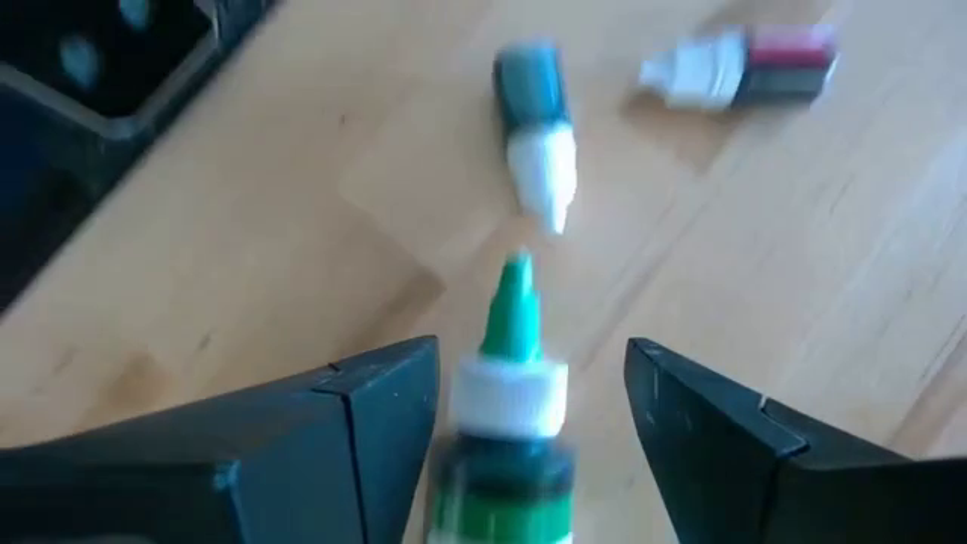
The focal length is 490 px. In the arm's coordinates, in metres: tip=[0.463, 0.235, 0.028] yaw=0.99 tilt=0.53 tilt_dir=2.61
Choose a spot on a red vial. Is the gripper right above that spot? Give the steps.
Red vial: pixel (771, 68)
Spot straight below the gripper: (538, 355)
Offset right in the image ≈ 0.061 m
Offset up in the image ≈ 0.073 m
Image right, in the arm's axes = (cos(yaw), sin(yaw)) = (cos(0.99), sin(0.99)) = (0.549, 0.836)
Image up, in the arm's axes = (-sin(yaw), cos(yaw)) = (-0.836, 0.549)
Move = offset right × image right + offset up × image up = 0.061 × (0.549, 0.836) + 0.073 × (-0.836, 0.549) = (-0.028, 0.091) m
New position = tip + move = (0.463, 0.235) + (-0.028, 0.091) = (0.435, 0.326) m
Length of the move = √((-0.028)² + 0.091²) = 0.095 m
Lined up (within 0.02 m)? 0.095 ≥ 0.02, so no
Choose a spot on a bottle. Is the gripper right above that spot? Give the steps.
Bottle: pixel (512, 408)
Spot straight below the gripper: (538, 355)
Offset right in the image ≈ -0.006 m
Offset up in the image ≈ -0.011 m
Image right, in the arm's axes = (cos(yaw), sin(yaw)) = (cos(0.99), sin(0.99)) = (0.549, 0.836)
Image up, in the arm's axes = (-sin(yaw), cos(yaw)) = (-0.836, 0.549)
Move = offset right × image right + offset up × image up = -0.006 × (0.549, 0.836) + (-0.011) × (-0.836, 0.549) = (0.006, -0.011) m
New position = tip + move = (0.463, 0.235) + (0.006, -0.011) = (0.469, 0.224) m
Length of the move = √(0.006² + (-0.011)²) = 0.013 m
Lined up (within 0.02 m)? 0.013 < 0.02, so yes
